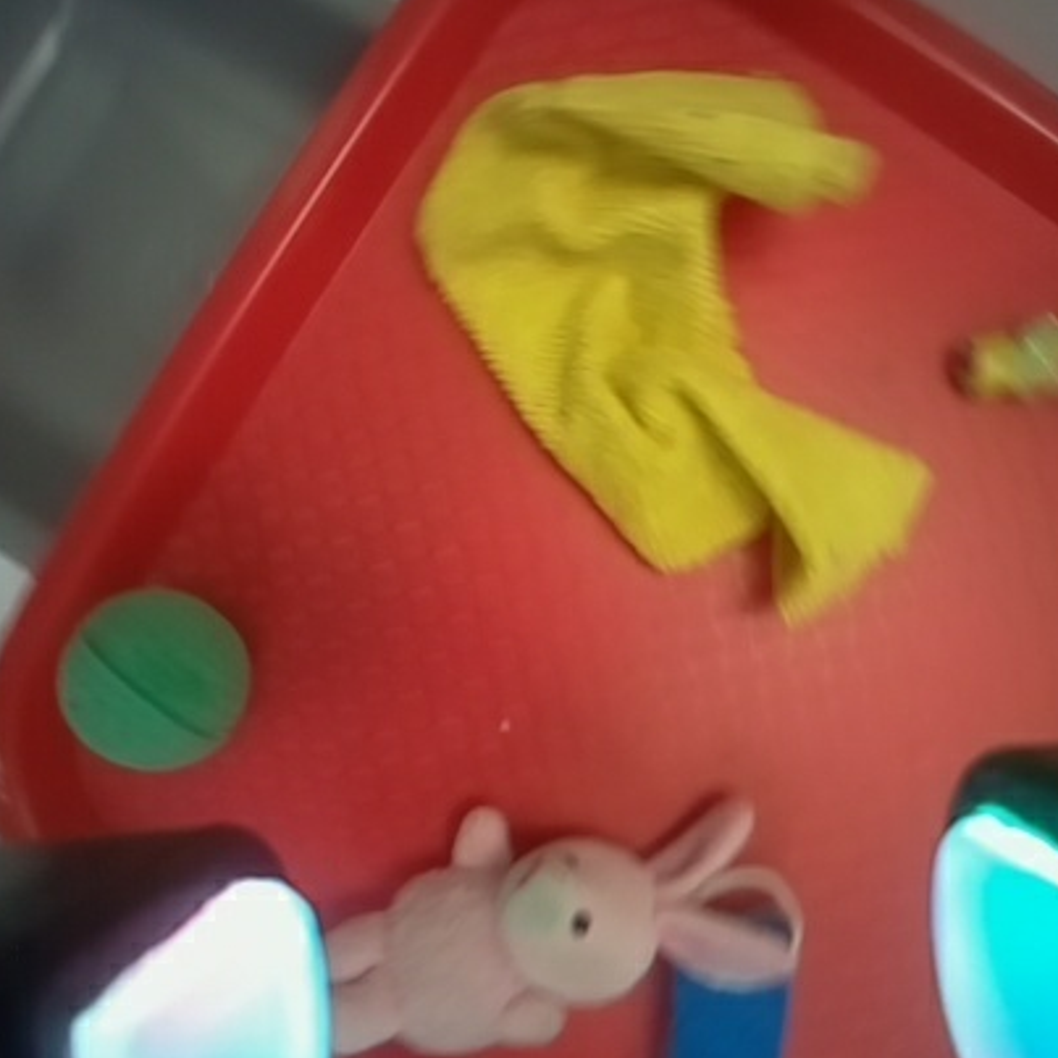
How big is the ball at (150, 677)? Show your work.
Real size ≈ 3.8 cm
Endpoints: (76, 633), (236, 729)
Size in pixels = √((236 - 76)² + (729 - 633)²) = 187 px
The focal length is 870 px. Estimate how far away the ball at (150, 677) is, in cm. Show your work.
Distance = focal length · real size / size in pixels = 870 · 3.8 / 187 = 17.7 cm
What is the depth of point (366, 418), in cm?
20.7
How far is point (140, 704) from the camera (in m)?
0.17
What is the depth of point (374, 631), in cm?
20.9
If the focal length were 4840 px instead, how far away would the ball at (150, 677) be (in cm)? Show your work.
Distance = focal length · real size / size in pixels = 4840 · 3.8 / 187 = 98.4 cm
